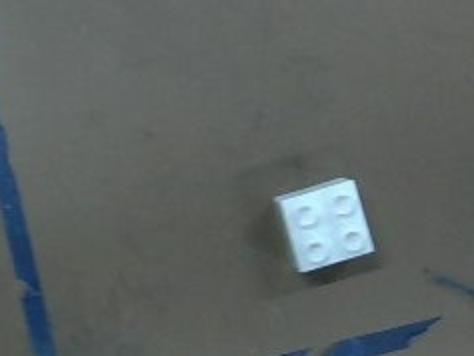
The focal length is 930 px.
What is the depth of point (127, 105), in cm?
40.8
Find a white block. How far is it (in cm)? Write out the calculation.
Position in the image: (325, 225)
Edges: (314, 187), (336, 262)
Apparent size = √((336 − 314)² + (262 − 187)²) = 78 px
Actual size ≈ 3.3 cm
Distance = focal length × actual size ÷ apparent size = 930 × 3.3 ÷ 78 = 39.3 cm
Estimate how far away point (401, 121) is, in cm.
40.6
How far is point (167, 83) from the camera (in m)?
0.407
